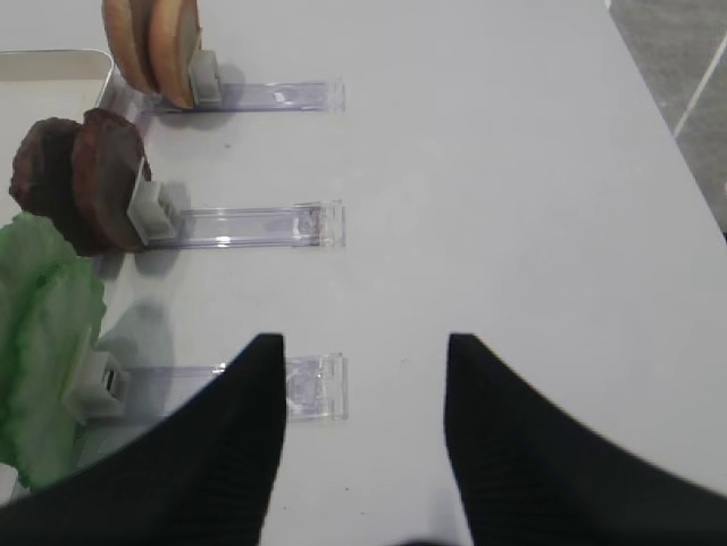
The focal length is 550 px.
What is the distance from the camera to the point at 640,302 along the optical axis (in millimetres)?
368

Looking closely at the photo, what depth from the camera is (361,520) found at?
291 mm

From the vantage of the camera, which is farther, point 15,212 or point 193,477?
point 15,212

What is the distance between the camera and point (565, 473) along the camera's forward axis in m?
0.07

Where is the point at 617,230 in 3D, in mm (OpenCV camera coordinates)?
(182, -18, 404)

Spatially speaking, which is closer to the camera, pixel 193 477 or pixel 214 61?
pixel 193 477

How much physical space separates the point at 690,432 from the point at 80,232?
37.9 cm

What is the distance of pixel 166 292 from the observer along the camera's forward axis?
0.38 m

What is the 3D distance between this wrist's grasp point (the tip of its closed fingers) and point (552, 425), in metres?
0.05

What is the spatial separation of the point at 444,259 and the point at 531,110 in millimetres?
182

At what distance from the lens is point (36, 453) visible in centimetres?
25.4

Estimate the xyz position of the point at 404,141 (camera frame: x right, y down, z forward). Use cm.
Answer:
(3.2, -9.5, 46.1)

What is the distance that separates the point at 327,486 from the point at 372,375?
0.07 meters

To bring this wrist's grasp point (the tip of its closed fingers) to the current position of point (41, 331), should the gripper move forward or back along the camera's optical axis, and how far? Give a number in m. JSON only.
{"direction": "forward", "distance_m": 0.130}

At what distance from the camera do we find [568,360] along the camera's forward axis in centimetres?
34.4

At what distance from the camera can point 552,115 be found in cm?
47.9

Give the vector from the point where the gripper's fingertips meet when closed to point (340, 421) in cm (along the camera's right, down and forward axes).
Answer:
(-1.5, 7.1, 19.9)

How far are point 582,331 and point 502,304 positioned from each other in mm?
51

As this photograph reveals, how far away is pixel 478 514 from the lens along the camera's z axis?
0.10 m

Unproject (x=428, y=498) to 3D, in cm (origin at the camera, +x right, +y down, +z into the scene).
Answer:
(3.3, 12.9, 29.7)

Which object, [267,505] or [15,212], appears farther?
[15,212]

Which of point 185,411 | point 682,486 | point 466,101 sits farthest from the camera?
point 466,101

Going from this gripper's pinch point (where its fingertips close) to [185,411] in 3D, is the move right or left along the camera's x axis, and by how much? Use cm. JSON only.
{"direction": "left", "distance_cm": 2.7}

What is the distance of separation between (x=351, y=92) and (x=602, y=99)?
0.727 feet

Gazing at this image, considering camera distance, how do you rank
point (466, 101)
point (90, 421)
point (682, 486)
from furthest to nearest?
point (466, 101) → point (90, 421) → point (682, 486)

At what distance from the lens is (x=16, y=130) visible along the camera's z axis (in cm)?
47.1

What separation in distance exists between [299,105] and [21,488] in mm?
343
